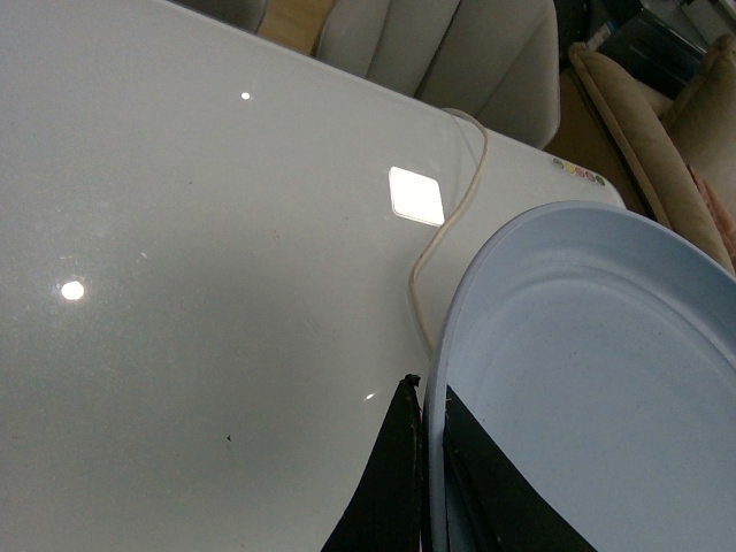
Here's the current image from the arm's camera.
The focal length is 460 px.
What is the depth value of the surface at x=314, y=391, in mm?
374
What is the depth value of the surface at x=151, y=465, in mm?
295
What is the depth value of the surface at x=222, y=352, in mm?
355
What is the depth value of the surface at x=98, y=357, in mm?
313
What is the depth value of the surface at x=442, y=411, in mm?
84
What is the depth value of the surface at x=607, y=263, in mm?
169
